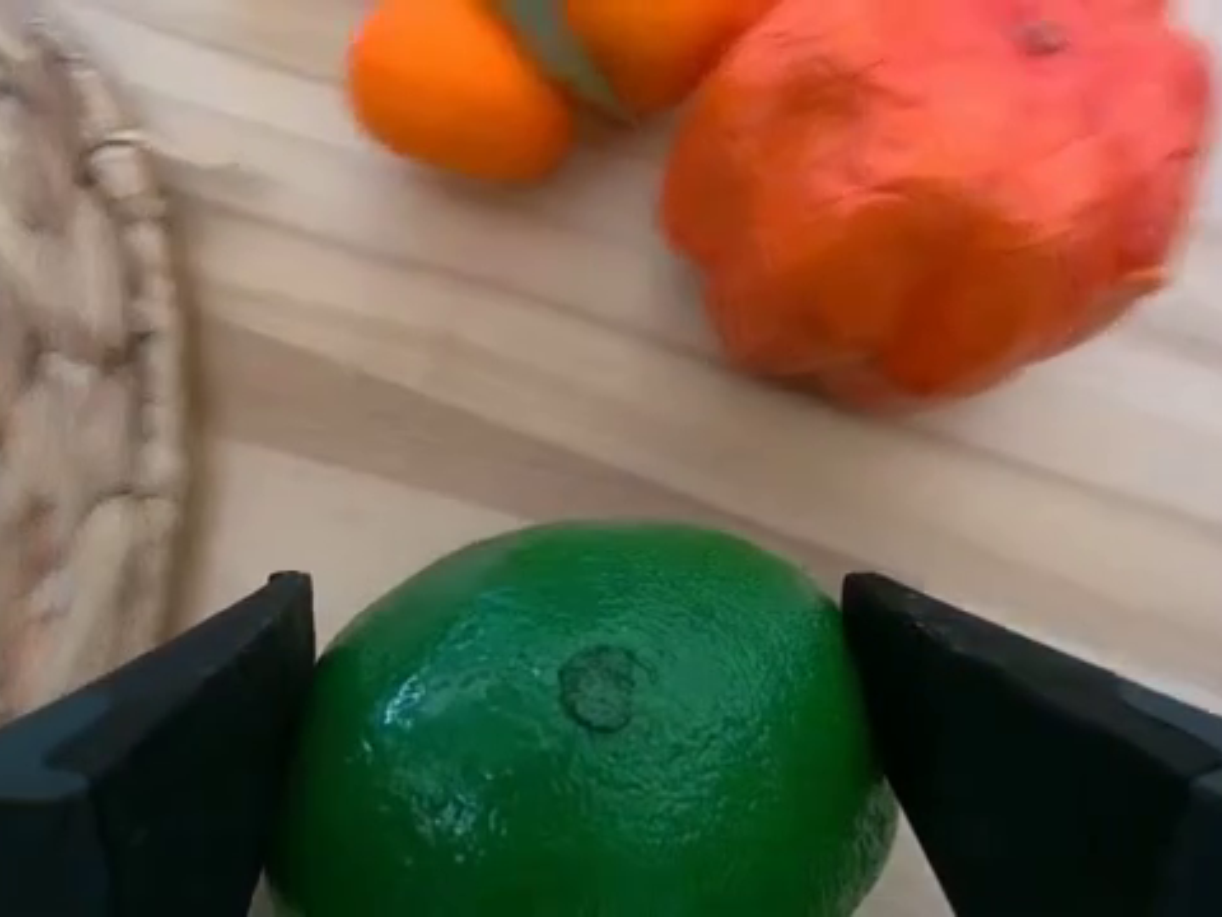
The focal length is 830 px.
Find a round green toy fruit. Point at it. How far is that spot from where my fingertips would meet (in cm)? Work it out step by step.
Where the fingertips would meet: at (593, 603), depth ≈ 10.9 cm
Round green toy fruit: at (586, 752), depth ≈ 7.8 cm
Forward = object depth − fingertip depth = 7.8 − 10.9 = -3.1 cm
Right of the fingertips ≈ -0.4 cm
Down from the fingertips ≈ 0.9 cm
Straight-line distance = √(forward² + right² + down²) = √((-3.1)² + (-0.4)² + 0.9²) = 3.3 cm
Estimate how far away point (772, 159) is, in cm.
11.1
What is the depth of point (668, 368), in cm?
15.2
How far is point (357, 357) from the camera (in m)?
0.159
